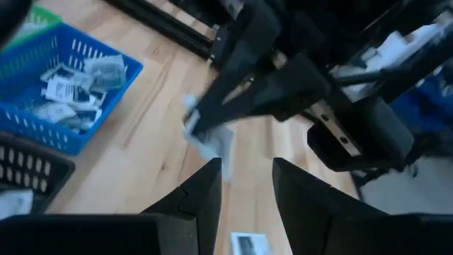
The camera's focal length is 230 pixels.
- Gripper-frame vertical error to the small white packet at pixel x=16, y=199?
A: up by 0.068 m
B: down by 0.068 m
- B
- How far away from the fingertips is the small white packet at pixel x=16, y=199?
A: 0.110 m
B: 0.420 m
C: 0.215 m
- C
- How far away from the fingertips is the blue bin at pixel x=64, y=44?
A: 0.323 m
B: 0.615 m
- A
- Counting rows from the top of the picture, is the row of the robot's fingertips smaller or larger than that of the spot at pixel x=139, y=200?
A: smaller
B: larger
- A
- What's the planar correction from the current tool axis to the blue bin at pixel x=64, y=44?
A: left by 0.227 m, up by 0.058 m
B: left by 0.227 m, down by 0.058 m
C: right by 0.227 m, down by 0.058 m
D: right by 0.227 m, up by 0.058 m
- A
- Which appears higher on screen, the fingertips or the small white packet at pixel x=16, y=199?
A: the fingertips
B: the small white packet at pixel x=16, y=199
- A
